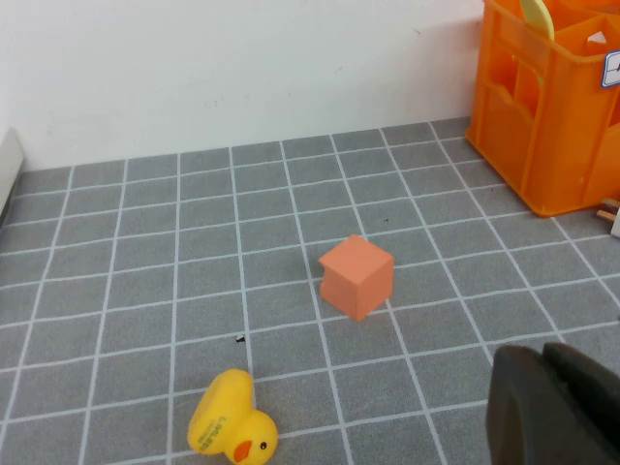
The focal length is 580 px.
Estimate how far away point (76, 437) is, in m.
0.343
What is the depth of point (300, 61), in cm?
53.4
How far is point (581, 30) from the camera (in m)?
0.433
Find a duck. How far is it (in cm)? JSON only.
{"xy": [232, 431], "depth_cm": 30.6}
